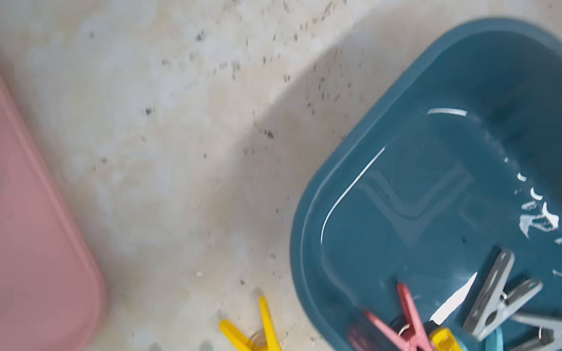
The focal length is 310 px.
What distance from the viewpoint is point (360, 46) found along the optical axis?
202 mm

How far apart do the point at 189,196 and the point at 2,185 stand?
9.8 cm

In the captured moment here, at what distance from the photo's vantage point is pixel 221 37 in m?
0.204

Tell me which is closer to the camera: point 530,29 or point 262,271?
point 530,29

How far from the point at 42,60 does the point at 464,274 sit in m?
0.276

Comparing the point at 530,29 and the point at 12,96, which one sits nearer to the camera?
the point at 530,29

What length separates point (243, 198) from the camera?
194mm

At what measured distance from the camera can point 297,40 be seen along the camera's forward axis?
20.3cm

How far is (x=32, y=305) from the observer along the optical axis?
18.9 cm

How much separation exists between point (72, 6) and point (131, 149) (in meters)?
0.079

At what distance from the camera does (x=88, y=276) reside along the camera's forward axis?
0.623 feet

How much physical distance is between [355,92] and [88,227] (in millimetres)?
174

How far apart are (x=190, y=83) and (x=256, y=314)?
0.441 feet

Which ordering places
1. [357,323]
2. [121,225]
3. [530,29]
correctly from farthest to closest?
[121,225]
[357,323]
[530,29]

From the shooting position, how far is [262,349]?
0.178m

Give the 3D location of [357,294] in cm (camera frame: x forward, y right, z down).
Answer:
(18.5, 4.8, 7.0)

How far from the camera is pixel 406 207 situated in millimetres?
190

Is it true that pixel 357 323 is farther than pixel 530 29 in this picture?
Yes

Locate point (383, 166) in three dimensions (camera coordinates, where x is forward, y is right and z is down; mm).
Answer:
(193, 65, -5)

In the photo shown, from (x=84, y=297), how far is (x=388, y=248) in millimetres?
181

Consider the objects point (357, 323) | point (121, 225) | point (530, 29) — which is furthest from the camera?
point (121, 225)

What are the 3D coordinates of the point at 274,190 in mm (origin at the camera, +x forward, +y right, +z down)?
(194, -3, 10)

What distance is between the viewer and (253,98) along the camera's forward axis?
7.88 inches
